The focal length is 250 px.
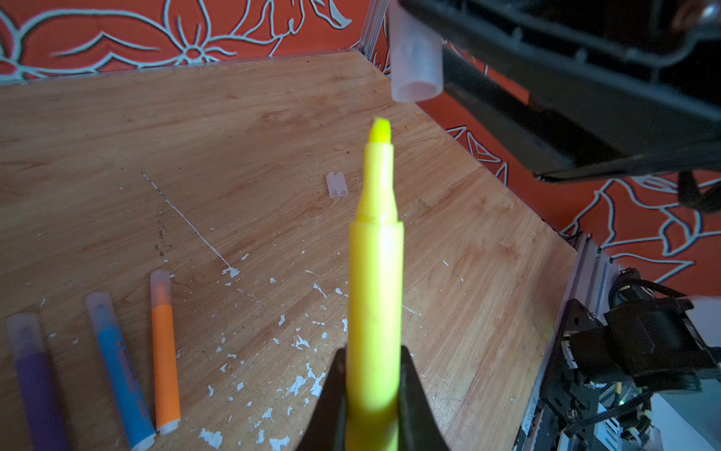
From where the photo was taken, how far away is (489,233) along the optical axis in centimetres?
47.2

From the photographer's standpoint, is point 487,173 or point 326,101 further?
point 487,173

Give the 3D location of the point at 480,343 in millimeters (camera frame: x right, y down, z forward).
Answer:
(154, 161, 345)

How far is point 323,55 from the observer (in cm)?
62.3

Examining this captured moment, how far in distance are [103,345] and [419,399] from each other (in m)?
0.283

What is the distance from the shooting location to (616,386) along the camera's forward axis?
0.369 meters

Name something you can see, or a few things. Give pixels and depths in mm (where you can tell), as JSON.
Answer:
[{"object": "yellow pen", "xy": [376, 273], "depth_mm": 65}, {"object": "clear cap", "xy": [415, 58]}]

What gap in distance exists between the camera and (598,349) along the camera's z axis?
333mm

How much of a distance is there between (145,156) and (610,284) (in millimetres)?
832

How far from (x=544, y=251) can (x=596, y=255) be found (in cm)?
16.6

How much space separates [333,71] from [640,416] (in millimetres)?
790

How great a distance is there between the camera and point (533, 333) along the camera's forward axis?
381 millimetres

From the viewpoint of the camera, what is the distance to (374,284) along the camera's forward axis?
6.6cm

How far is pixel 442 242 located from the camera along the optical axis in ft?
1.379

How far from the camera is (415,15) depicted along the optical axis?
6.7cm

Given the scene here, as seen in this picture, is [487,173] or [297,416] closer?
[297,416]

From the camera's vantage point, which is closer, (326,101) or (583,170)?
(583,170)

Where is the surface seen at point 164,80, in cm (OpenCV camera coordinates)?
(-33.0, -20.8, 41.2)
